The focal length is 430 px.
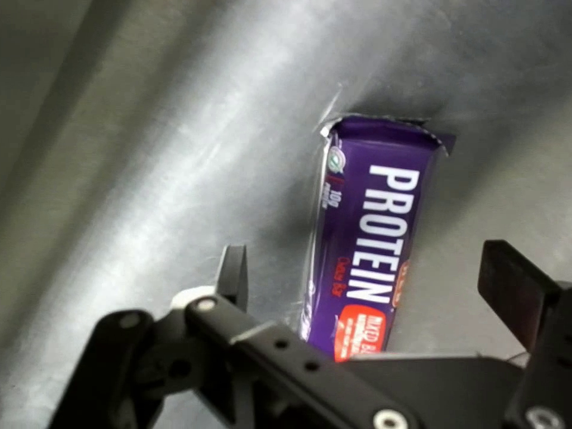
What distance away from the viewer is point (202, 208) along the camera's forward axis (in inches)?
7.27

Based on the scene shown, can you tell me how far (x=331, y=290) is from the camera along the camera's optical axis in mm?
177

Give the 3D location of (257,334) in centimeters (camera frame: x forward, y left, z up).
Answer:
(9.4, 0.6, -2.6)

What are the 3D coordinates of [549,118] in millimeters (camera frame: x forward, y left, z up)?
(160, -97, 35)

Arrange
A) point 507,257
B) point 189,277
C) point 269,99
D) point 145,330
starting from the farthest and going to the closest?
1. point 189,277
2. point 269,99
3. point 507,257
4. point 145,330

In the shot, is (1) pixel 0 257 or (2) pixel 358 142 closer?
(2) pixel 358 142

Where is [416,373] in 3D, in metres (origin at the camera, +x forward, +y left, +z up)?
(0.090, -0.027, -0.033)

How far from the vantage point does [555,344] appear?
89 mm

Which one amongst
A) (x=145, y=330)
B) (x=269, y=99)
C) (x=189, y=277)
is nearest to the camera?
(x=145, y=330)

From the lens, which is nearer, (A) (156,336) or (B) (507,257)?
(A) (156,336)

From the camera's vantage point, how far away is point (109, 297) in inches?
8.11

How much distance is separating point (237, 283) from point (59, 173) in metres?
0.097

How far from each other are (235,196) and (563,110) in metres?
0.128

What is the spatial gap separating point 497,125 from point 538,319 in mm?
76

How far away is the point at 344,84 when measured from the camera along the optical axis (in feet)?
0.526

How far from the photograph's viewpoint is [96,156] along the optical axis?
0.570 feet

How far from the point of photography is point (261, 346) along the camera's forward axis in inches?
3.53

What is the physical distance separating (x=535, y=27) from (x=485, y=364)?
0.118 metres

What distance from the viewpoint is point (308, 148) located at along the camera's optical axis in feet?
0.561

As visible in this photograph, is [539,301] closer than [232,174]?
Yes

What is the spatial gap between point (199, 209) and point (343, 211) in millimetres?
62

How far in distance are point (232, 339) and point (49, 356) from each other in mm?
171

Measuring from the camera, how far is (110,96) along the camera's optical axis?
16.4cm
